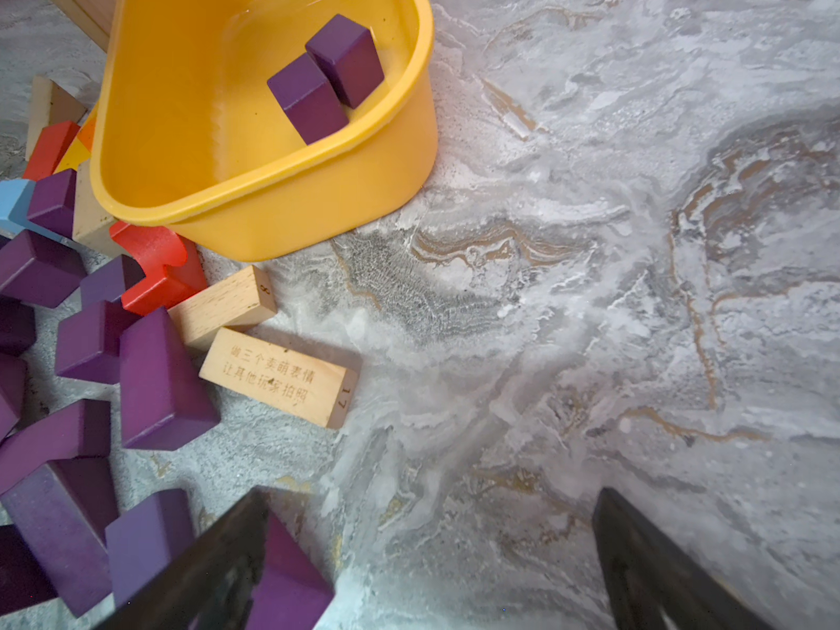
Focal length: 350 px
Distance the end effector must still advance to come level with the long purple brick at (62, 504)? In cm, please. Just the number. 4.6
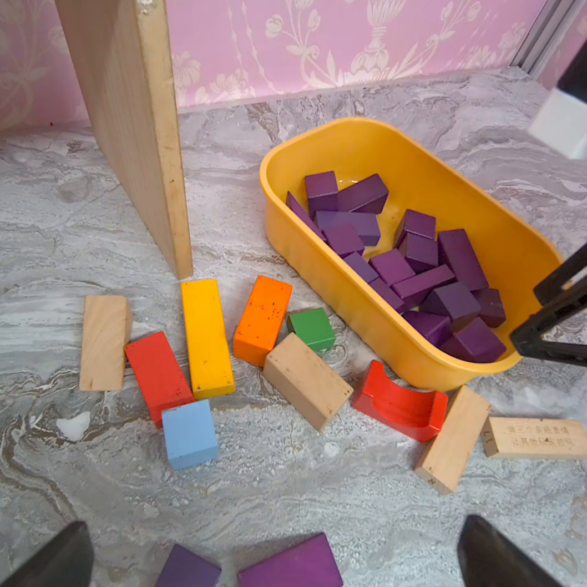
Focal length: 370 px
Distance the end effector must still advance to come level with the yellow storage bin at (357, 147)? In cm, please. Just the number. 34.8
